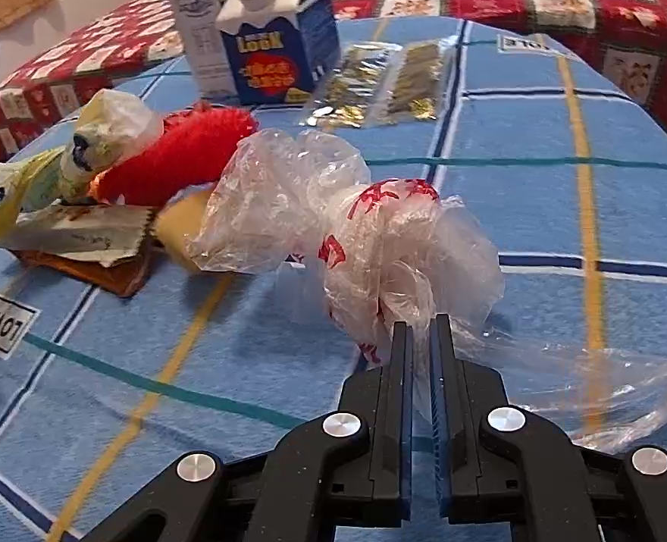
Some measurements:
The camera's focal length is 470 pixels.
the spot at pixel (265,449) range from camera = 15.1 cm
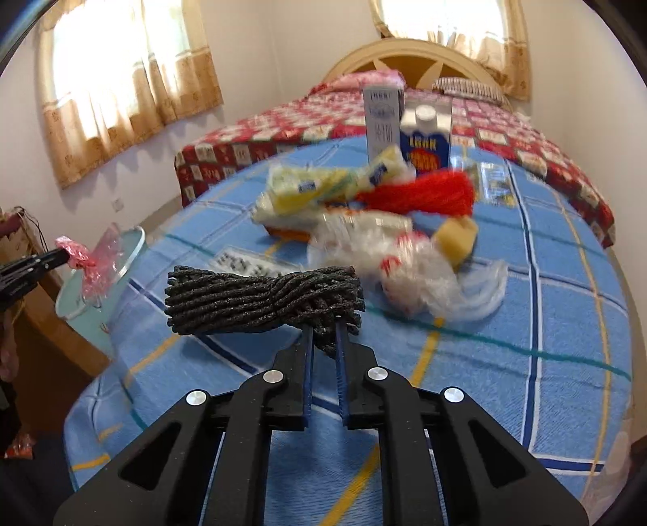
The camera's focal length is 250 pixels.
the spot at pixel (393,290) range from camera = 15.1 cm
